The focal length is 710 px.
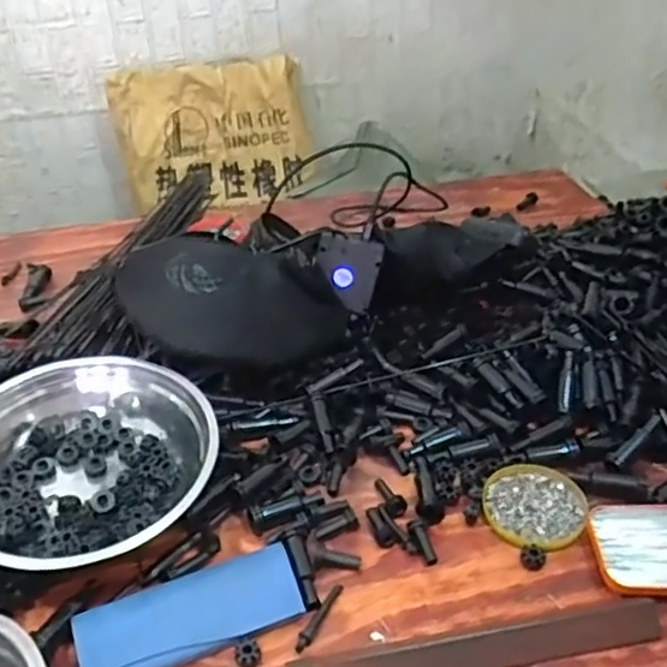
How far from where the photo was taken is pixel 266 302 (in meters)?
0.714

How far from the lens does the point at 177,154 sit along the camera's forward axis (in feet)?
5.609

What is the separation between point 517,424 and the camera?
2.192 ft

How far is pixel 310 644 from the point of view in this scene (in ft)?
1.700

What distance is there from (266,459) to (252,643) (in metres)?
0.187

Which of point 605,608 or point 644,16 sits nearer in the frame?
point 605,608

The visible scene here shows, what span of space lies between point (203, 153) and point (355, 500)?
1274mm

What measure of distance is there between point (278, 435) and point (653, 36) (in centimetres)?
107.8

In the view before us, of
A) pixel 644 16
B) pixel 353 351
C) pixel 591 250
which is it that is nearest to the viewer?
pixel 353 351

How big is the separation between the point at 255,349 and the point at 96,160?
1385 mm

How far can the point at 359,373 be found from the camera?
0.744m

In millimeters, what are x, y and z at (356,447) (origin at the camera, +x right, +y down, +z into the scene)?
(21, 108, 669)

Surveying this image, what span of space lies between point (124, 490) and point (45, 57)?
1.482 meters

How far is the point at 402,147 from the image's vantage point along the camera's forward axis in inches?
78.60

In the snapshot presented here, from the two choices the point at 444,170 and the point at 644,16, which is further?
the point at 444,170

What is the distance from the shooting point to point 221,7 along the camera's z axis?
172.4cm

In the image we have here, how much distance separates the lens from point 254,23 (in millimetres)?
1741

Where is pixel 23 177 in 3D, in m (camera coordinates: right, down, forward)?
(-0.832, -0.419, 1.878)

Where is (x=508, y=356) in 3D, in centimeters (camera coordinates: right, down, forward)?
(18.0, 2.3, 73.7)

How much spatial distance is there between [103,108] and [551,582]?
1.653 meters

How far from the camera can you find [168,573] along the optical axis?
57.3cm

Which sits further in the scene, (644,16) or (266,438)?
(644,16)

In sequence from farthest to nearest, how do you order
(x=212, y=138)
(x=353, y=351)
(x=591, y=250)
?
(x=212, y=138) → (x=591, y=250) → (x=353, y=351)
